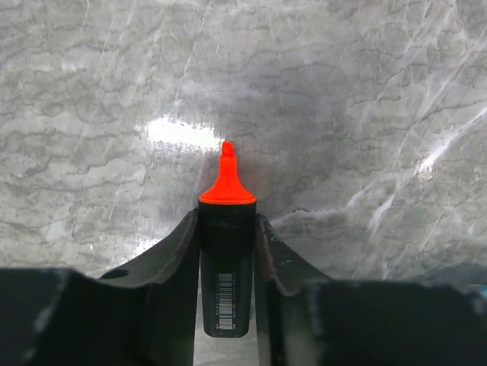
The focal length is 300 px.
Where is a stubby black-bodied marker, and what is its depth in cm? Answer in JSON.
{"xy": [226, 267], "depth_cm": 14.0}
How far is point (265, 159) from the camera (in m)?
0.15
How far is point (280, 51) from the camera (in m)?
0.14
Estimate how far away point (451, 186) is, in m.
0.15
